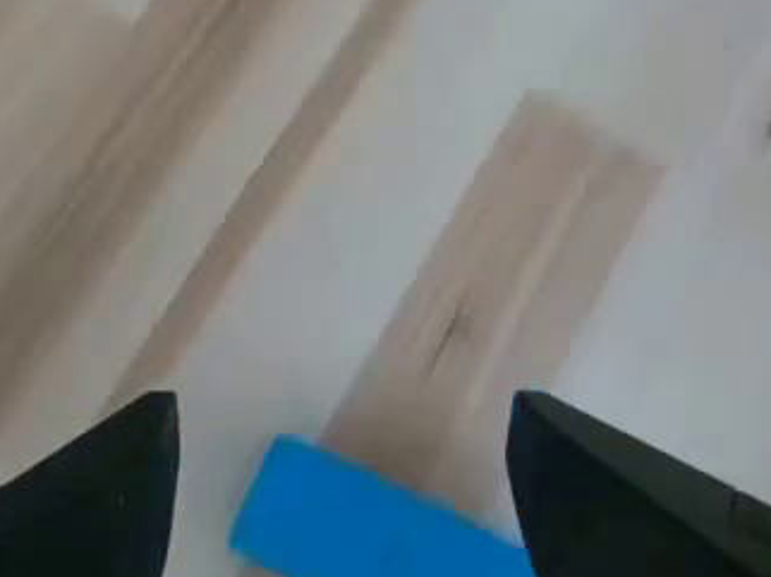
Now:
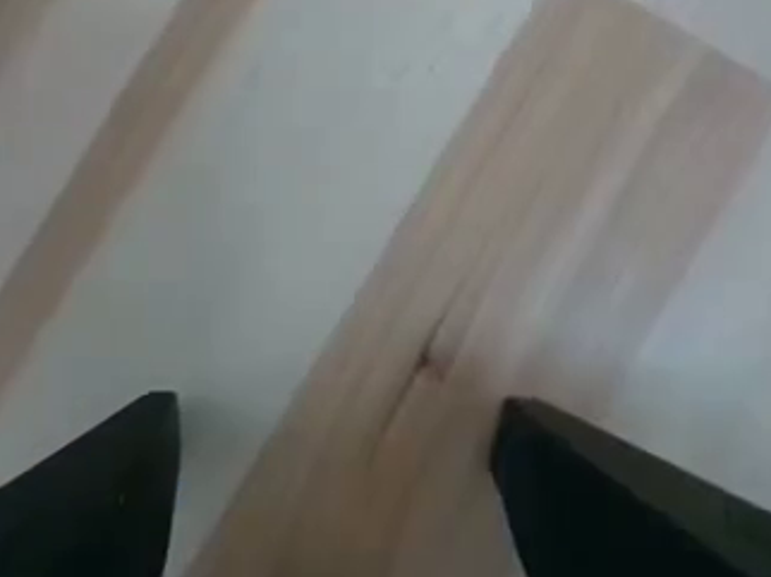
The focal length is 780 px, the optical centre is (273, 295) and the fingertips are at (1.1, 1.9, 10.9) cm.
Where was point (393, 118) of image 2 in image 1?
[432, 177]
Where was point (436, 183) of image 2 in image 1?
[458, 218]
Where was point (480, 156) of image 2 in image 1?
[484, 202]
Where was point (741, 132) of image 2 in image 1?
[637, 191]
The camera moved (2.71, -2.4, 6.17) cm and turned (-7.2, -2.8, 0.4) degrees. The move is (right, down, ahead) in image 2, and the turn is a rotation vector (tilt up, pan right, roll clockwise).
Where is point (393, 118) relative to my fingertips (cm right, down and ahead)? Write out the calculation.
Same point in image 1: (432, 177)
Lens distortion: small
With the camera's turn undone = (432, 177) rotated by (7.2, 2.8, -0.4) degrees = (476, 71)
Shift in x = 476 - 393 = 83 px
Pixels from centre = 476 - 273 = 203 px
Depth = (focal length * move right - pixels from centre * move ahead) / shift = (780 * 2.71 - 203 * 6.17) / 83 = (2113.8 - 1252.51) / 83 = 861.29 / 83 = 10.4 cm
Right of the camera = (x - centre x) * depth / focal length = (393 - 273) * 10.4 / 780 = 1.6 cm
Down from the camera = (y - centre y) * depth / focal length = (118 - 295) * 10.4 / 780 = -2.4 cm
From the fingertips = (right, down, depth) - fingertips = (1.6, -2.4, 10.4) - (1.1, 1.9, 10.9) = (0.5, -4.3, -0.5) cm
If I closed now, would that point be between the fingertips? no
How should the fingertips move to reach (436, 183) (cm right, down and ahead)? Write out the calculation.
Same point in image 1: (458, 218)
Lens distortion: small
With the camera's turn undone = (458, 218) rotated by (7.2, 2.8, -0.4) degrees = (502, 114)
Shift in y = 114 - 183 = -69 px
Pixels from centre = 114 - 295 = -181 px
Depth = (focal length * move down - pixels from centre * move ahead) / shift = (780 * (-2.4) - (-181) * 6.17) / (-69) = (-1872 - (-1116.77)) / (-69) = -755.23 / (-69) = 10.9 cm
Right of the camera = (x - centre x) * depth / focal length = (436 - 273) * 10.9 / 780 = 2.3 cm
Down from the camera = (y - centre y) * depth / focal length = (183 - 295) * 10.9 / 780 = -1.6 cm
From the fingertips = (right, down, depth) - fingertips = (2.3, -1.6, 10.9) - (1.1, 1.9, 10.9) = (1.2, -3.5, 0.0) cm
If I closed now, would that point be between the fingertips? no
